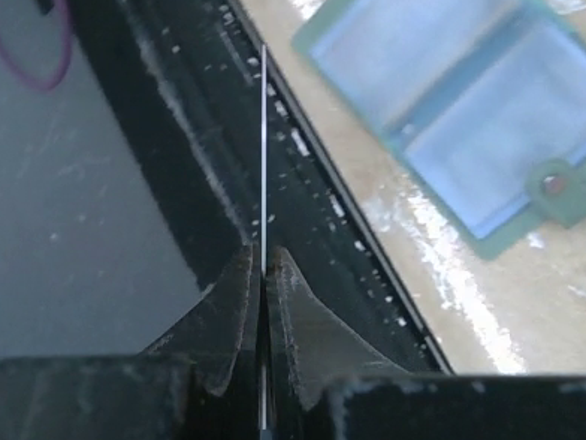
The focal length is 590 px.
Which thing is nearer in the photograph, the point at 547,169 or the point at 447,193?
the point at 547,169

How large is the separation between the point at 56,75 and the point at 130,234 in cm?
13.1

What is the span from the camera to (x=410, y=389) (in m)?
0.03

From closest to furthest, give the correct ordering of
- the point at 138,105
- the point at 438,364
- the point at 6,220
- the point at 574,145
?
1. the point at 574,145
2. the point at 438,364
3. the point at 138,105
4. the point at 6,220

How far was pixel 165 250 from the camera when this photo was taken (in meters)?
0.39

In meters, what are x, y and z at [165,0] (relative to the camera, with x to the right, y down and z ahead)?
(-0.083, -0.142, 0.371)

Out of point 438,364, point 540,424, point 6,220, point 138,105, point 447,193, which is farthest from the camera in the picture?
point 6,220

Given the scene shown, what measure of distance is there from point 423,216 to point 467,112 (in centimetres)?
6.0

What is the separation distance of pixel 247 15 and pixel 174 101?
2.83 inches

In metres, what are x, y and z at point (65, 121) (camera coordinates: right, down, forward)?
(-0.166, -0.071, 0.418)

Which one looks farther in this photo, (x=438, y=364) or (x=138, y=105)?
(x=138, y=105)

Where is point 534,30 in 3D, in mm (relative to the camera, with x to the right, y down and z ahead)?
(113, -89, 274)

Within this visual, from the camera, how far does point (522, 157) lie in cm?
28.2

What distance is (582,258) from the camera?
0.29m

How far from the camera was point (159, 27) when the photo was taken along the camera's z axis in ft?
1.23

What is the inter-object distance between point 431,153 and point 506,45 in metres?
0.06

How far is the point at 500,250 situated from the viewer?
11.88 inches

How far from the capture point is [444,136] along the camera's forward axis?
29.7cm

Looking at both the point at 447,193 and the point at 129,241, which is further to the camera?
the point at 129,241

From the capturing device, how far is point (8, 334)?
1.544 ft

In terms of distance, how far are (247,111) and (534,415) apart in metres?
0.33

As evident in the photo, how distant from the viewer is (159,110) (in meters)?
0.38

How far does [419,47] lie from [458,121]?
0.05 meters
